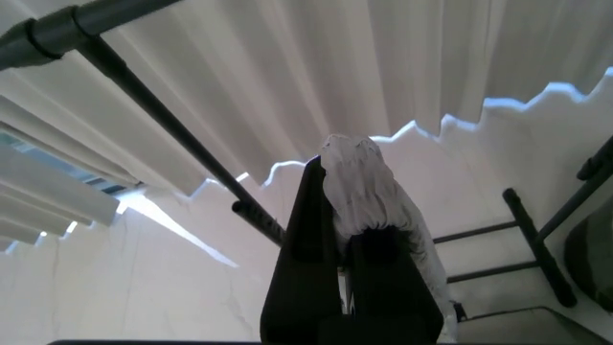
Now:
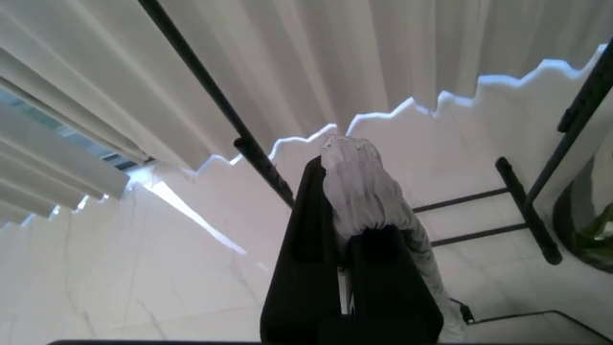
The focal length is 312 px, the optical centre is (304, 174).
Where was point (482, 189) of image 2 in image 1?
[488, 222]
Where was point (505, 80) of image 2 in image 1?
[510, 104]
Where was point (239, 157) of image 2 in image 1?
hidden
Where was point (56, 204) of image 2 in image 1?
[43, 231]
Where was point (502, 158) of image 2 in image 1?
[510, 189]
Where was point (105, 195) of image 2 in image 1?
[94, 222]
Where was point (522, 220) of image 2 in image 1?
[532, 258]
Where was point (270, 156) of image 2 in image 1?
[267, 182]
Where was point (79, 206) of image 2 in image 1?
[67, 231]
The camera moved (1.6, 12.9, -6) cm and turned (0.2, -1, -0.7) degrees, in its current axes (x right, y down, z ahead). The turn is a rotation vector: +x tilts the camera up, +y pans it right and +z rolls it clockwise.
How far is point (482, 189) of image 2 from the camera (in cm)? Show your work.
In image 1: (488, 222)
Lens distortion: small
Corrected for the turn = (488, 222) rotated by (-0.2, 1, 0.7) degrees = (495, 226)
Parallax in y = 226 - 189 = 37 px
Pixels from centre = 226 - 174 = 52 px
Depth = (focal length · move down - pixels from centre · move ahead) / parallax = (312 · 12.9 - 52 · (-6)) / 37 = (4024.8 - (-312)) / 37 = 4336.8 / 37 = 117.2 cm
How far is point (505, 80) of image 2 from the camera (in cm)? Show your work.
In image 1: (510, 104)
Lens distortion: small
Corrected for the turn = (510, 104) rotated by (-0.2, 1, 0.7) degrees = (519, 107)
Parallax in y = 107 - 80 = 27 px
Pixels from centre = 107 - 174 = -67 px
Depth = (focal length · move down - pixels from centre · move ahead) / parallax = (312 · 12.9 - (-67) · (-6)) / 27 = (4024.8 - 402) / 27 = 3622.8 / 27 = 134.2 cm
